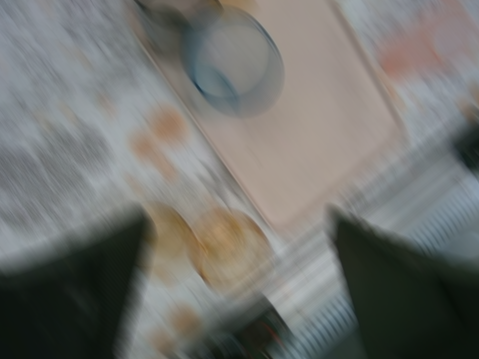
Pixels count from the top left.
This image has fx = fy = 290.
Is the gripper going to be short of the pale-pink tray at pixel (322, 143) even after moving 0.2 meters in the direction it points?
yes
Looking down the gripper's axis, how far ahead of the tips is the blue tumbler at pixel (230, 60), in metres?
approximately 0.251 meters
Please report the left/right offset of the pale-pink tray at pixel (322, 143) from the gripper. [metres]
0.122 meters to the right
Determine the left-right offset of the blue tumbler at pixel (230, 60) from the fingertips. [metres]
0.011 meters to the left
